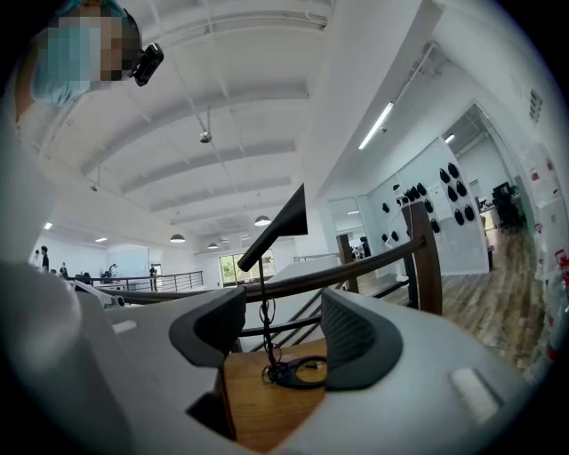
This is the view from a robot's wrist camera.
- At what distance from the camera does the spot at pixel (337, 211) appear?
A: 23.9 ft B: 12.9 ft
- B
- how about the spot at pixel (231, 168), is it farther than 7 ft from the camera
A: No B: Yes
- B
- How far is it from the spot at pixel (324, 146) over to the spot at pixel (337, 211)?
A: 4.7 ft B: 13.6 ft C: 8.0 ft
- C
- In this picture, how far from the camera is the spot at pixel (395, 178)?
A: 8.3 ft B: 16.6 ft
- A
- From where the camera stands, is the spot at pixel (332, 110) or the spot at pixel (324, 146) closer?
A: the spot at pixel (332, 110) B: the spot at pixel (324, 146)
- A
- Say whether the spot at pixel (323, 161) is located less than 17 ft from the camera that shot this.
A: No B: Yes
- B
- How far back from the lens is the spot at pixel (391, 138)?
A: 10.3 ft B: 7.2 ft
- B
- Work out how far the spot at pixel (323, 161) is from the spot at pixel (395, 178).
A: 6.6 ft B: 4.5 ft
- A
